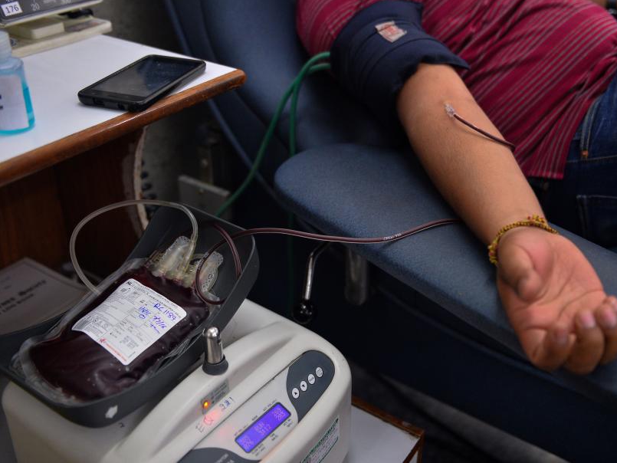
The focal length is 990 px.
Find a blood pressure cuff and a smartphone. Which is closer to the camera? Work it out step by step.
Blood pressure cuff: at (385, 54), depth ≈ 111.8 cm
Smartphone: at (142, 83), depth ≈ 99.9 cm
Compare the depths: 99.9 < 111.8
Closer: smartphone
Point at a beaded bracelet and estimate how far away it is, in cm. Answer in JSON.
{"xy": [515, 224], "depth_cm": 94.7}
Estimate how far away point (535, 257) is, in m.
0.89
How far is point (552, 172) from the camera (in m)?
1.15
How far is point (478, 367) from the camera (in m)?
1.20
